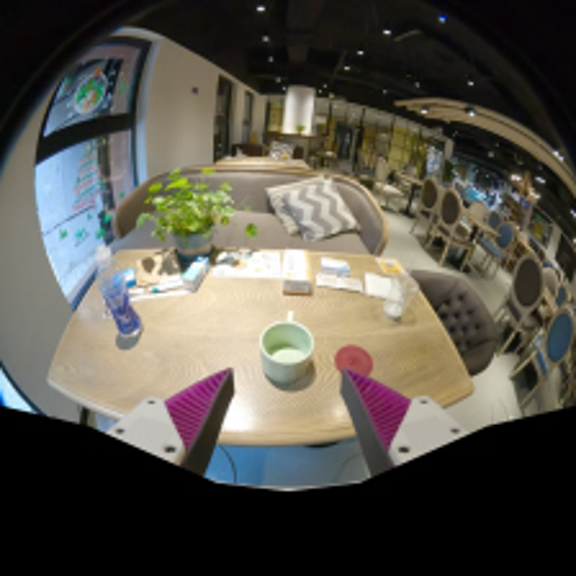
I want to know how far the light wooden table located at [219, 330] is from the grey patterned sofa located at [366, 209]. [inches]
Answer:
50.6 inches
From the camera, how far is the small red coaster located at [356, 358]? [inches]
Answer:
18.8 inches
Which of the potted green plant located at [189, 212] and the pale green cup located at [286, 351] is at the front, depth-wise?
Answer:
the pale green cup
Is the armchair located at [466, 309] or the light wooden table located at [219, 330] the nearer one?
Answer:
the light wooden table
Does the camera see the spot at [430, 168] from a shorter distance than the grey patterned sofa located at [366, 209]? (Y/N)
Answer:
N
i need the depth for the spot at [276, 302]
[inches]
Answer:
23.6 inches
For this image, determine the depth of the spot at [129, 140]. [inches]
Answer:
46.1 inches
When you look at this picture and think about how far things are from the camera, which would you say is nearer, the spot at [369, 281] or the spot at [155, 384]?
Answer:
the spot at [155, 384]
